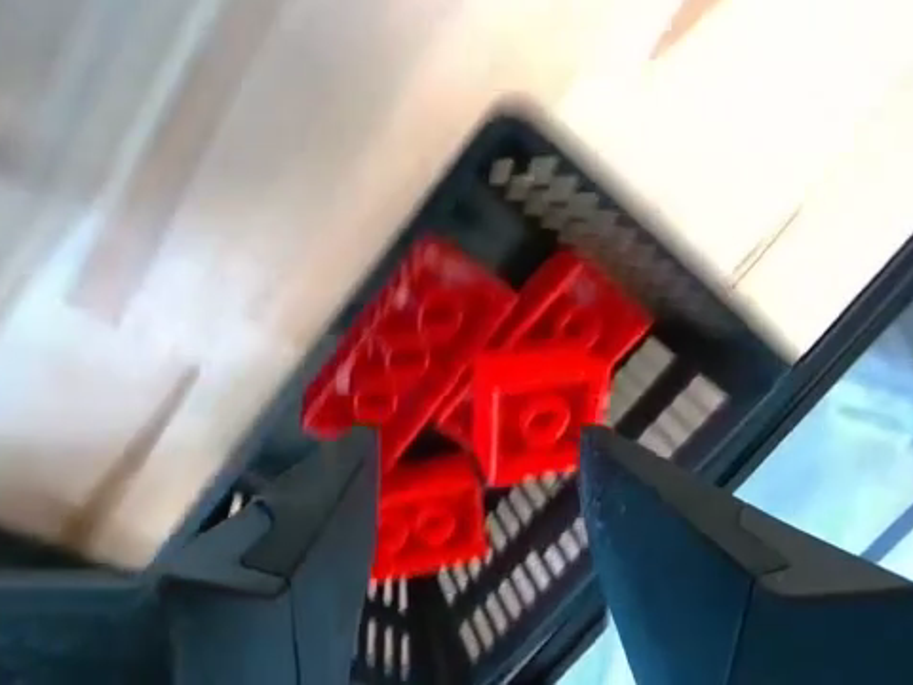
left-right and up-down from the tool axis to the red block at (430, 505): left: 1.1 cm, down: 4.4 cm
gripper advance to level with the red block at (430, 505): 5.0 cm
